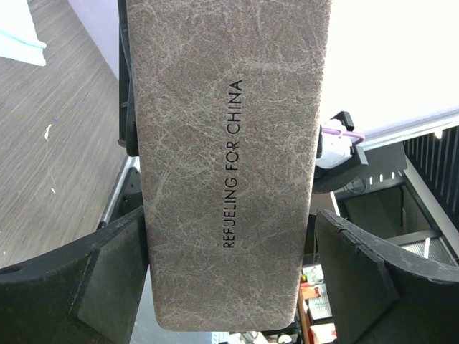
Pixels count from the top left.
**I need the distance from the fingertips to the grey-tan case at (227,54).
a: 0.075 meters b: 0.025 meters c: 0.014 meters d: 0.043 meters**
a: 0.075 meters

